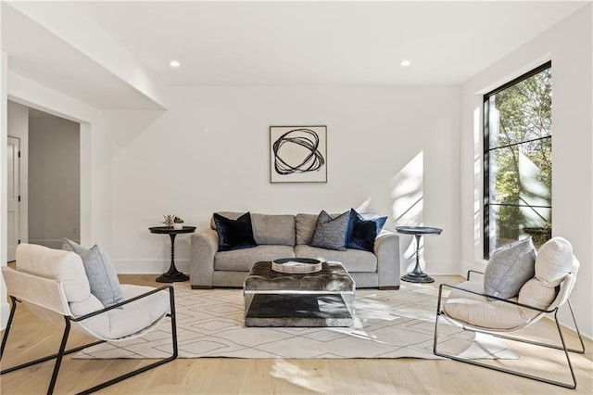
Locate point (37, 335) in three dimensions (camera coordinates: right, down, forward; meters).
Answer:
(-2.05, 1.09, 3.38)

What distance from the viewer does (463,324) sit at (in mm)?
2861

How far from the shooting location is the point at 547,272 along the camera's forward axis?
264 cm

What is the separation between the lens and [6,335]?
267cm

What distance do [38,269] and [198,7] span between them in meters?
2.32

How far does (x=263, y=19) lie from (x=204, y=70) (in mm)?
1761

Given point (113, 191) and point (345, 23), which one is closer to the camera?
point (345, 23)

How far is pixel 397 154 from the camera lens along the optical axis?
6043mm

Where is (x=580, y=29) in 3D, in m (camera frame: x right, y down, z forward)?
(2.36, -1.40, 3.56)

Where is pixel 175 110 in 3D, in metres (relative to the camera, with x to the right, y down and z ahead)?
(-1.72, -1.23, 6.08)

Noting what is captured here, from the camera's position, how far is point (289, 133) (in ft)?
19.8

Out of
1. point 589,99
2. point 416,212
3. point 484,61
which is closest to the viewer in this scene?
point 589,99

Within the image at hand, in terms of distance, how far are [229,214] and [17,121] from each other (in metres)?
4.20

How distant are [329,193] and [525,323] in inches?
142

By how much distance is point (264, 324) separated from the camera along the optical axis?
3564 mm

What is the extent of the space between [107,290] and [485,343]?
270 centimetres

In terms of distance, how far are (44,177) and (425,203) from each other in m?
6.86

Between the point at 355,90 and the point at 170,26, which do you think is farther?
the point at 355,90

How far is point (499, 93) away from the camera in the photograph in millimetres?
5238

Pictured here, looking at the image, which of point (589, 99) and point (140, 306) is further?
point (589, 99)

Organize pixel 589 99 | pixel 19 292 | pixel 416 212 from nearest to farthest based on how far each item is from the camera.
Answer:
1. pixel 19 292
2. pixel 589 99
3. pixel 416 212

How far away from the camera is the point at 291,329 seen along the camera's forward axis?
3.52m

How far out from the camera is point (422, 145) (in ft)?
19.8
